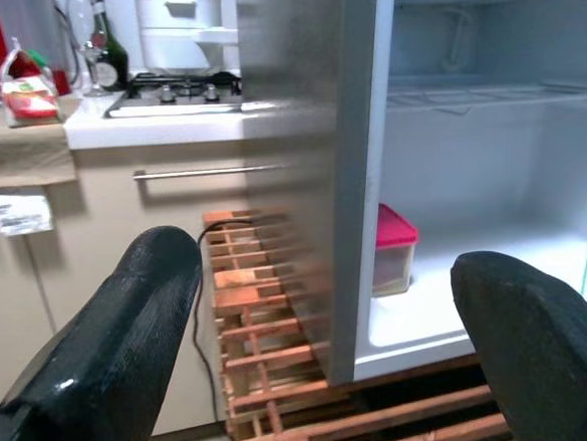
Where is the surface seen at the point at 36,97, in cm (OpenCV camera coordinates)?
(-37.8, -18.0, 59.5)

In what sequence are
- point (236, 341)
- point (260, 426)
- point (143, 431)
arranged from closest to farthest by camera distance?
1. point (143, 431)
2. point (260, 426)
3. point (236, 341)

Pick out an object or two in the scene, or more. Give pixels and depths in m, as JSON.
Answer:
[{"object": "gas hob", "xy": [175, 95], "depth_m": 0.766}]

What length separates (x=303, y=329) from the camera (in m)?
0.428

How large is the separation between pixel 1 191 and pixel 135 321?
695 millimetres

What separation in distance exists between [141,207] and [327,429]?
1.662ft

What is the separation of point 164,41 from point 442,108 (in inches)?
26.79

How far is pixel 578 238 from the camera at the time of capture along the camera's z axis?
513 millimetres

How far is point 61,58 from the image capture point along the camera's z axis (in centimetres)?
94.2

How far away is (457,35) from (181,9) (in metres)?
0.554

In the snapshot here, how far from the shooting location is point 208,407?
0.905 meters

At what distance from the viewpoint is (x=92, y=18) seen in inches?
36.71

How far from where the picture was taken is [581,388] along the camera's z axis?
2.39 inches

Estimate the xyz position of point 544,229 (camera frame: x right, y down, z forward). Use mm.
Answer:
(341, 12, 549)

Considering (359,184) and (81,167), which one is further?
(81,167)

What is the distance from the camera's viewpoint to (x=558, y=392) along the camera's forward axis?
0.065 meters

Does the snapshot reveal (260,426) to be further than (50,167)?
No

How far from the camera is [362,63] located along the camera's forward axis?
259mm
